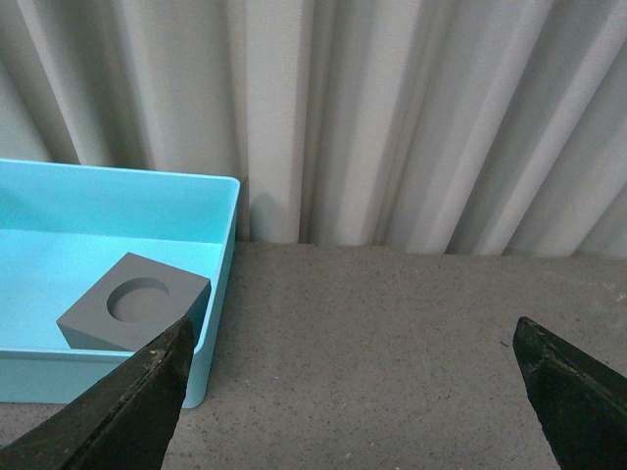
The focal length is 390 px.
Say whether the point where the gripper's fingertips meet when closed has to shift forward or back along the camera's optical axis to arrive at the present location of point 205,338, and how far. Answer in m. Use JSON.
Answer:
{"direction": "forward", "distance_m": 0.202}

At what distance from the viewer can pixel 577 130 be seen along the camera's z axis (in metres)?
0.48

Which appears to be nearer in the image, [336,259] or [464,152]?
[464,152]

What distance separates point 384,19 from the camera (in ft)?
1.24

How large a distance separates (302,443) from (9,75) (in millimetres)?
466

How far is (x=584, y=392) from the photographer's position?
76 millimetres

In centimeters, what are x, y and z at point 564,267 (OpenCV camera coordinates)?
(36.6, 4.1, 56.6)

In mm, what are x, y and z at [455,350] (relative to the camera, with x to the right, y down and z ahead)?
(156, 123, 432)

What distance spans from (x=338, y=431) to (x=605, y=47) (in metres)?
0.46

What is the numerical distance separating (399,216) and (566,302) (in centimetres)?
24.9

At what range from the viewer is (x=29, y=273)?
445 mm

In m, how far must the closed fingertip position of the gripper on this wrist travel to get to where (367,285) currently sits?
0.40

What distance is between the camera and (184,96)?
0.42 metres

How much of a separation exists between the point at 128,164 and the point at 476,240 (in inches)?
19.60

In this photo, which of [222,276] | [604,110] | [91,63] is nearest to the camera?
[222,276]

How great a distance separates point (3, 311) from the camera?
0.40 meters

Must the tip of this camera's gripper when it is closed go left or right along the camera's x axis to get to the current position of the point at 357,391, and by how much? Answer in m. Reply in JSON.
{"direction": "right", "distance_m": 0.034}

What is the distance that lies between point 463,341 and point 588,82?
1.017ft

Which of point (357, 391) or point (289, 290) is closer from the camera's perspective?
point (357, 391)

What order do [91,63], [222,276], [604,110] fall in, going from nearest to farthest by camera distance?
[222,276]
[91,63]
[604,110]

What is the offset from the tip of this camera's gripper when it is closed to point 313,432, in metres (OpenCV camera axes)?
(-0.009, 0.150, 0.246)

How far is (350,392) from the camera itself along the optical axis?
0.38 metres

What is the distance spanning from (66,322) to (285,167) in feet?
0.89

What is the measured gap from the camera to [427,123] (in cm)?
48.8

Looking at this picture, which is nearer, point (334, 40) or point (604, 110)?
point (334, 40)

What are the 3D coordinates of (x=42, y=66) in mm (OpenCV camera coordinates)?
(-278, -178, 395)

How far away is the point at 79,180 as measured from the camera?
0.45 metres
